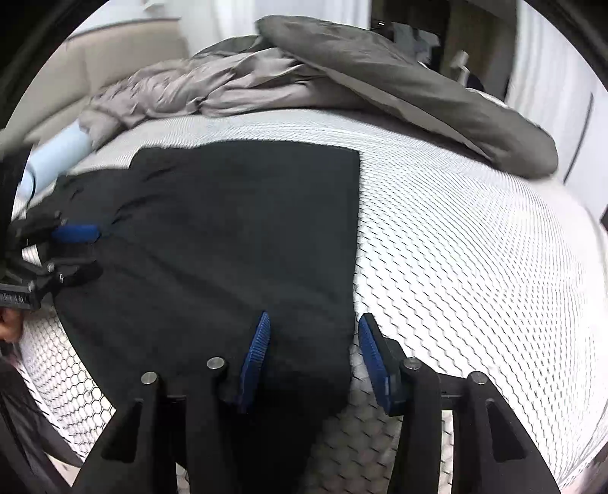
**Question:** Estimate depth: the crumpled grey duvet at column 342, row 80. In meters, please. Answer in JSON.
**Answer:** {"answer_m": 0.430}

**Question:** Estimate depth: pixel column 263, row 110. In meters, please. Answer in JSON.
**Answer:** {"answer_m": 0.517}

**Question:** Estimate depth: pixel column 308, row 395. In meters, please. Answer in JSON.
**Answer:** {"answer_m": 0.100}

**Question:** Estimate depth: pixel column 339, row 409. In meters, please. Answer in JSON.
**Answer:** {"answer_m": 0.097}

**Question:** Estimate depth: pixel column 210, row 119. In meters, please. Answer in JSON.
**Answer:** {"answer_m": 0.490}

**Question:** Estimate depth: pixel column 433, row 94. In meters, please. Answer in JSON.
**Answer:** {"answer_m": 0.332}

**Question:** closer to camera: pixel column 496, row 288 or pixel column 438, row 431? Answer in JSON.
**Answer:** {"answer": "pixel column 438, row 431"}

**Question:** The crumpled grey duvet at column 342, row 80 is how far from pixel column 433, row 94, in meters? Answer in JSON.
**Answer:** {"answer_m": 0.219}

